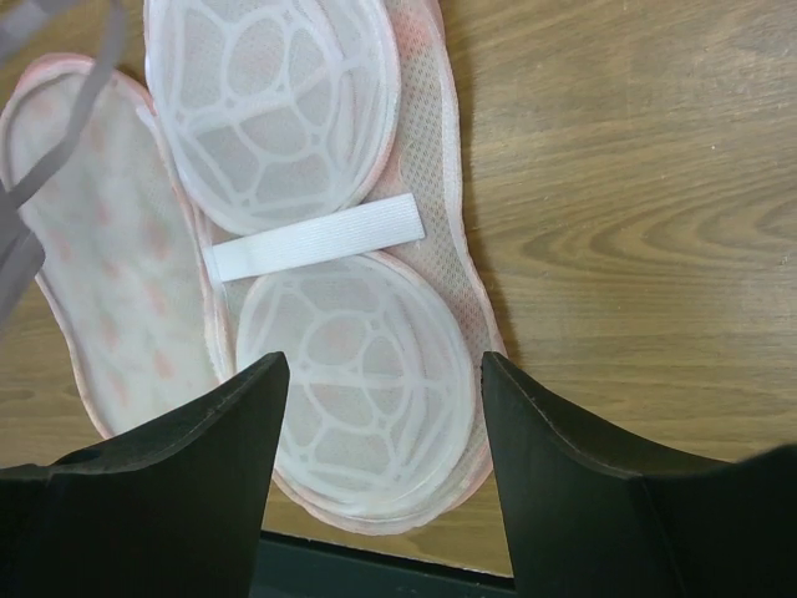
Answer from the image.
How far does the hand have to reach forward to get level with the strap at pixel (377,224)?
Answer: 0.098 metres
Estimate the left/right move needed to align the gripper with the strap at pixel (377,224).
Answer: 0.005 metres left
